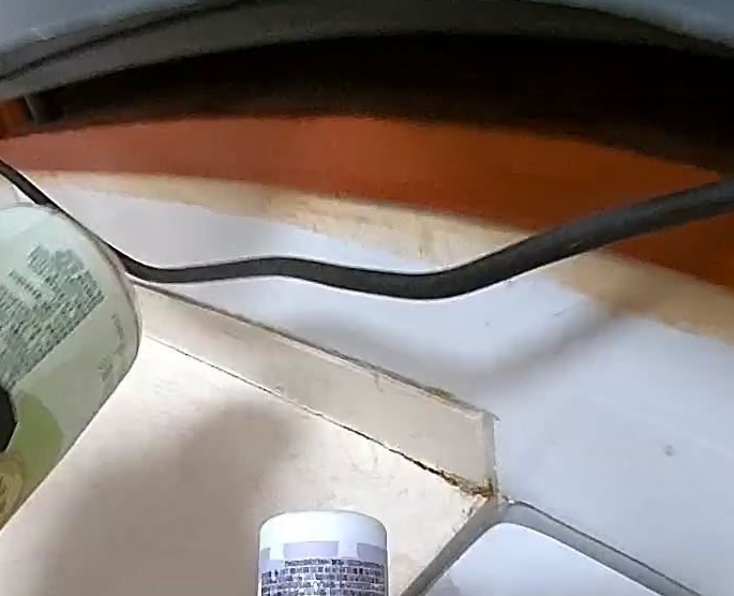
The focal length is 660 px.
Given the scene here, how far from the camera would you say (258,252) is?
0.278 meters

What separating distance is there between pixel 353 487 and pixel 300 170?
132 mm

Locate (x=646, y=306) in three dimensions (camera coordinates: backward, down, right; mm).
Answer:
(-163, -1, 73)

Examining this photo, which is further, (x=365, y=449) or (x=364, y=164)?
(x=365, y=449)

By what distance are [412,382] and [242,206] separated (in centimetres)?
10.0

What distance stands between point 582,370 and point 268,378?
17.6 cm

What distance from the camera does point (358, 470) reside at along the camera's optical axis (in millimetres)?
275

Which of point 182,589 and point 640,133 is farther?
point 182,589

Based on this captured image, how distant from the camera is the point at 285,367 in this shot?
1.009 feet

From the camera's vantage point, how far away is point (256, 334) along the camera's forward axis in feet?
1.024

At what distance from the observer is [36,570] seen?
0.251 m

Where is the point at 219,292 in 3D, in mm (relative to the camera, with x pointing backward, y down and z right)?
(-314, -4, -71)

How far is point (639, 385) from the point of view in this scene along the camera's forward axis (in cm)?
17.6

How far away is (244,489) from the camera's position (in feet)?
0.902

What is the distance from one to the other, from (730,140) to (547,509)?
0.150 metres

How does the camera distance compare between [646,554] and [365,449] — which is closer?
[646,554]

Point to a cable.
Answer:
[504, 269]

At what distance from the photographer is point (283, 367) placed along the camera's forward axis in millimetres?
309
